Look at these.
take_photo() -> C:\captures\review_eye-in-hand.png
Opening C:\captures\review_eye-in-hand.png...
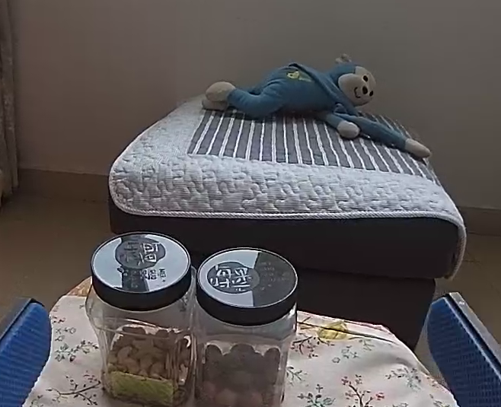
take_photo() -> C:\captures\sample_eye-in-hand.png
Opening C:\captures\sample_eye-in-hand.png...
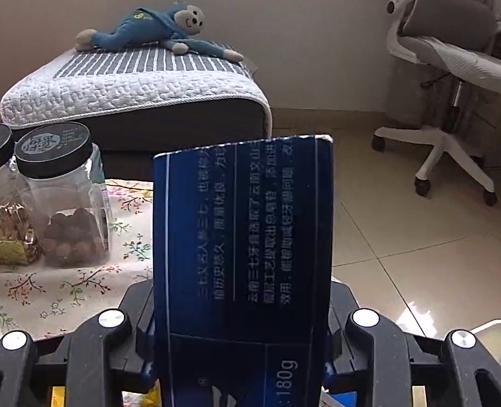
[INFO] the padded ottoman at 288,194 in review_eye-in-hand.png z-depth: 69.1 cm
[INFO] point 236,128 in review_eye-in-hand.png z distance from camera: 88.1 cm
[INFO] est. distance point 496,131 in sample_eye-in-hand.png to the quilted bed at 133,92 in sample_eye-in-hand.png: 147.9 cm
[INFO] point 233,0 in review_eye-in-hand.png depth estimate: 113.1 cm
